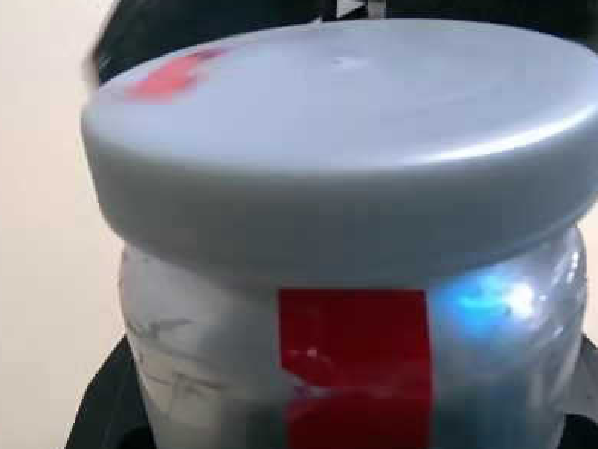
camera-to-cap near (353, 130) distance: 2.4 in.
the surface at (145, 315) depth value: 2.8 in.
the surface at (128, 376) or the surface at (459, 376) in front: The surface at (459, 376).
